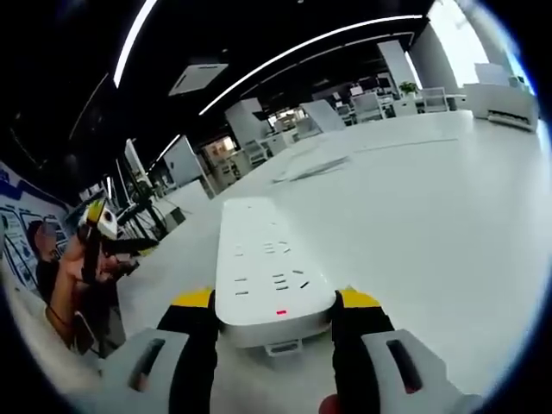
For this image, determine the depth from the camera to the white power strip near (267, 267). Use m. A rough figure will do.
0.12 m from the camera.
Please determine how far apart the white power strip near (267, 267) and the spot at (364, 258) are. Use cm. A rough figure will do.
It comes to 9 cm.
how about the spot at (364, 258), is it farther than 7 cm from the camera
yes
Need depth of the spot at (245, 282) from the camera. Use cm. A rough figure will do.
Estimated at 10 cm.
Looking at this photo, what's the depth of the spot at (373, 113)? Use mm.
Looks like 2260 mm.
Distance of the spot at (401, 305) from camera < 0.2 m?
yes
